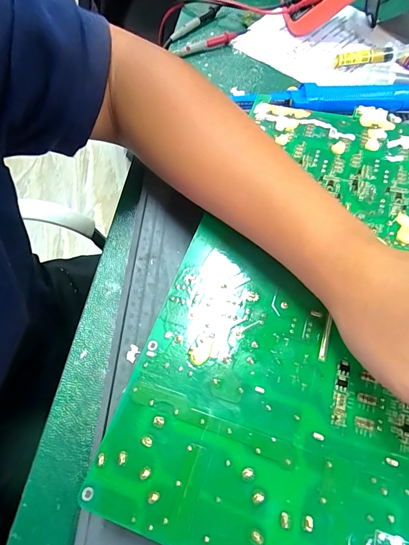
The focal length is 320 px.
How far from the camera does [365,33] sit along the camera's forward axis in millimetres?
435

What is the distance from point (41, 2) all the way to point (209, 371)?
0.253 meters

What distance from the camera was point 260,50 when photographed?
43.3 cm

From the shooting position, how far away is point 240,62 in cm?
40.8

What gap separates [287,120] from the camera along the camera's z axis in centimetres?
28.8

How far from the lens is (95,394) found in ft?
0.749

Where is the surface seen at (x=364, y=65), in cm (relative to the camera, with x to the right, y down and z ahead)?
(20.5, -26.4, 38.8)

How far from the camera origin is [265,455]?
0.170 m

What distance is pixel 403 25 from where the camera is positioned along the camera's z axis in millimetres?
441

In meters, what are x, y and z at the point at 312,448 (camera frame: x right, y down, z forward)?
(0.058, 0.095, 0.168)

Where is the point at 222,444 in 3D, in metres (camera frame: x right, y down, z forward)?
(0.011, 0.094, 0.176)

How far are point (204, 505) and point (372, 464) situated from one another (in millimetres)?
90

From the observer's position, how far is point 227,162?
200 millimetres

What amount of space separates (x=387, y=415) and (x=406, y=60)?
0.456m

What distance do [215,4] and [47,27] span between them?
0.341 metres

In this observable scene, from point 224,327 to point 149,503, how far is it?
0.326ft

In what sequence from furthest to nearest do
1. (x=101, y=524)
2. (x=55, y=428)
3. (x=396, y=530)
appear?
(x=55, y=428), (x=101, y=524), (x=396, y=530)

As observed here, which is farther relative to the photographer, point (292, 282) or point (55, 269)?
point (55, 269)

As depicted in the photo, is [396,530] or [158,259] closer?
[396,530]

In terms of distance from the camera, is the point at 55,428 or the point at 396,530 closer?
the point at 396,530

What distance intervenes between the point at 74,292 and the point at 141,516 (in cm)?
36.8

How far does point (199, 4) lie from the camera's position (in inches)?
17.94

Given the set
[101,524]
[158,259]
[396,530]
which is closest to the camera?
[396,530]
